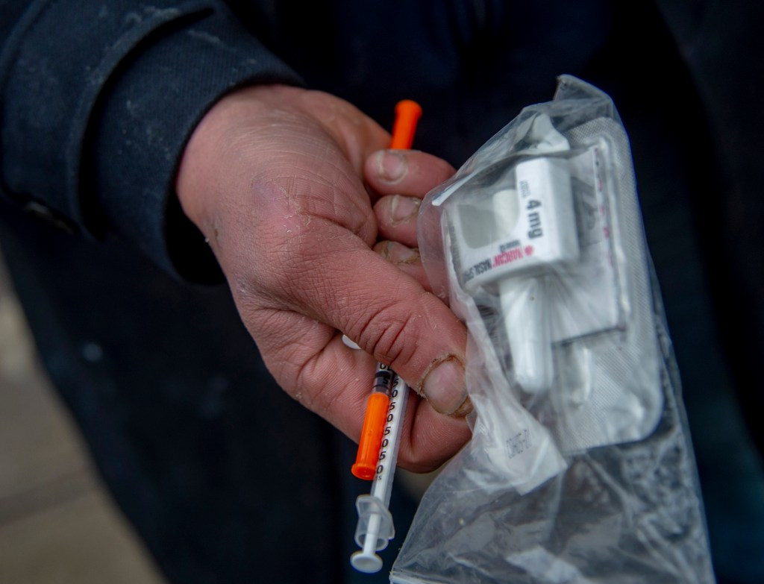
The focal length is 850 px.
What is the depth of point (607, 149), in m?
0.24
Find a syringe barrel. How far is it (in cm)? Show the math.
Location: (389, 442)
Edge pixels: (380, 500), (401, 380)
Size in the image = sqrt((401 - 380)**2 + (500 - 380)**2) = 122 px
True size ~ 3.8 cm
Distance = focal length * true size / size in the image = 850 * 3.8 / 122 = 26.5 cm
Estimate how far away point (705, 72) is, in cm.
32.0
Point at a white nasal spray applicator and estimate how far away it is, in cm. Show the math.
Location: (519, 249)
Edge pixels: (527, 391), (536, 121)
Size in the image = sqrt((536 - 527)**2 + (391 - 121)**2) = 270 px
True size ~ 7.6 cm
Distance = focal length * true size / size in the image = 850 * 7.6 / 270 = 23.9 cm
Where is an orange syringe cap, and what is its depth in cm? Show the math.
Location: (371, 435)
Edge pixels: (362, 479), (380, 391)
Size in the image = sqrt((380 - 362)**2 + (479 - 391)**2) = 90 px
True size ~ 2.7 cm
Distance = focal length * true size / size in the image = 850 * 2.7 / 90 = 25.5 cm
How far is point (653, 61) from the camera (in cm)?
35.3
